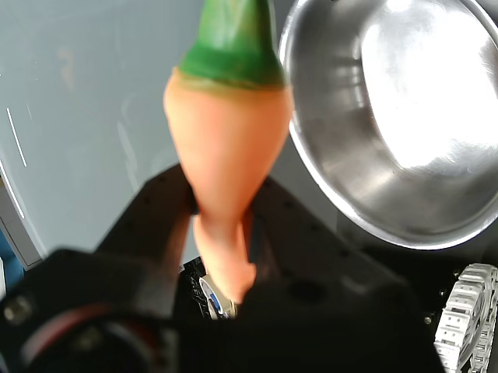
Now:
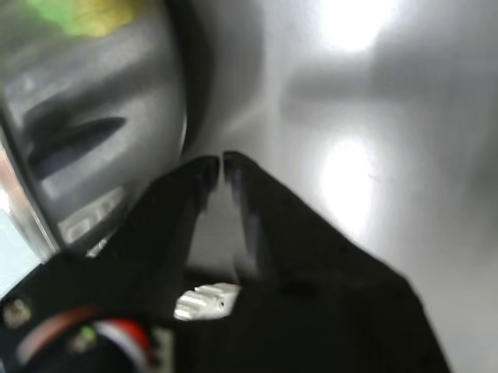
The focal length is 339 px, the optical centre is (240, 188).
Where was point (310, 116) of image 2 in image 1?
out of view
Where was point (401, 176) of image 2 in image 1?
out of view
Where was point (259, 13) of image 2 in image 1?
out of view
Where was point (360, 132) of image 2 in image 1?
out of view
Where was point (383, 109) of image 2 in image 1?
out of view
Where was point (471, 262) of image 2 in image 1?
out of view
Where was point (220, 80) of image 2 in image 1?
out of view
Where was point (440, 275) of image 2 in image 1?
out of view
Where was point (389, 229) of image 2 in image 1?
out of view
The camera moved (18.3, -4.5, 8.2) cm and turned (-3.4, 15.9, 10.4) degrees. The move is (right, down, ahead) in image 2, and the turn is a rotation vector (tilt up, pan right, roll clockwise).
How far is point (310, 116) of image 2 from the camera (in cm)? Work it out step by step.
Match in image 1: out of view, so can't triangulate
Estimated depth ≈ 13.6 cm
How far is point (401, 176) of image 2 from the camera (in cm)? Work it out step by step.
Match in image 1: out of view, so can't triangulate
Estimated depth ≈ 12.5 cm
